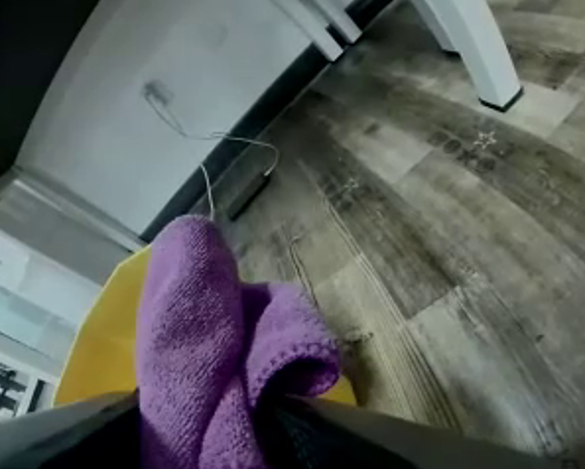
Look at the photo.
Input: What's the camera depth reading for point (339, 306) in centimeters?
Output: 44.7 centimetres
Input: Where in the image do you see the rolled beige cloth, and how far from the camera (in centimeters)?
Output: not visible
Input: Please report the distance between the lens and point (18, 144). In centimeters, please.
Output: 76.4 centimetres
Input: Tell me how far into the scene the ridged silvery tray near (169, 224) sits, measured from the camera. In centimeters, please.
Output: no ridged silvery tray in view
